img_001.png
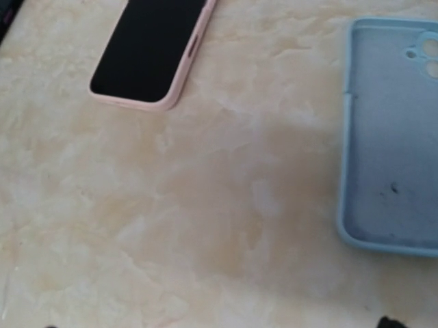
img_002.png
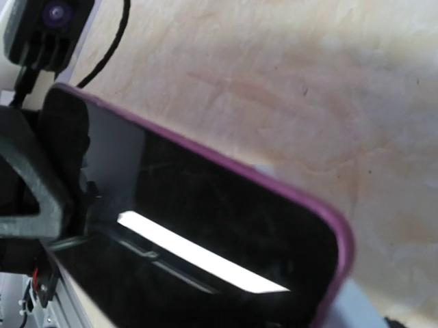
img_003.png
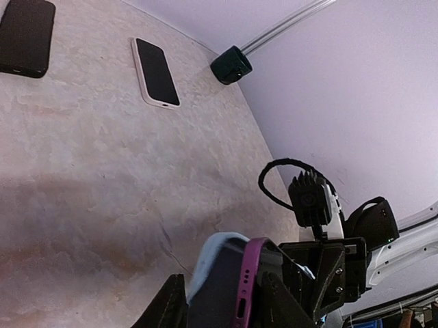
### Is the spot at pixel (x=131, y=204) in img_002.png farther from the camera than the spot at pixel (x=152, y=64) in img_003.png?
no

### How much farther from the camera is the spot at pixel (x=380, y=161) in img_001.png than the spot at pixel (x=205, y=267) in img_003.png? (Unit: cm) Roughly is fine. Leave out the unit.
9

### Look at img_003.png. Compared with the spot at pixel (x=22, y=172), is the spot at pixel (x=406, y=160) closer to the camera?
no

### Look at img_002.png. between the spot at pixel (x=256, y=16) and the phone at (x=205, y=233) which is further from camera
spot at pixel (x=256, y=16)

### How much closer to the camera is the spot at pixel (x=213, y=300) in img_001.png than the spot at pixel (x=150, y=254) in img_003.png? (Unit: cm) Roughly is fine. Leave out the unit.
5

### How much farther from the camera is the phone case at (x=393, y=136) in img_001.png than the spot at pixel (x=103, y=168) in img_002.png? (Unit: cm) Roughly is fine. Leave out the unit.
8

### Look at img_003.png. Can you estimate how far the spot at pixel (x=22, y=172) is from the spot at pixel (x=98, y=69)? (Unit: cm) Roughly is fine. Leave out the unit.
19

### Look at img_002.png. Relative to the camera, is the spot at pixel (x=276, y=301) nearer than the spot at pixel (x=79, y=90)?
yes

